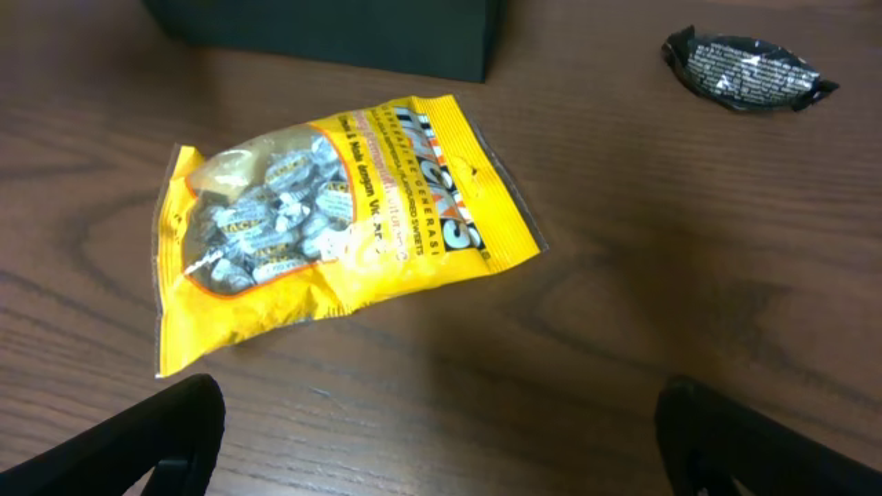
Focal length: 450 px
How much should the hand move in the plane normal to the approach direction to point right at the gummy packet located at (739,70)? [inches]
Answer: Right by 6.0 inches and up by 2.3 inches.
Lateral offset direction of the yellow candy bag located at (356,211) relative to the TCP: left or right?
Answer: Left.
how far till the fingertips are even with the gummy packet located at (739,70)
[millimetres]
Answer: ~171 millimetres.
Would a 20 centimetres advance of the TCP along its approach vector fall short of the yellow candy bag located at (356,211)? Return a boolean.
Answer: False
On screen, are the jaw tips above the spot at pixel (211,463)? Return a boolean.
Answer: True.
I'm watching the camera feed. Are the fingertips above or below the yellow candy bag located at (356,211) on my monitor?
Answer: Below.
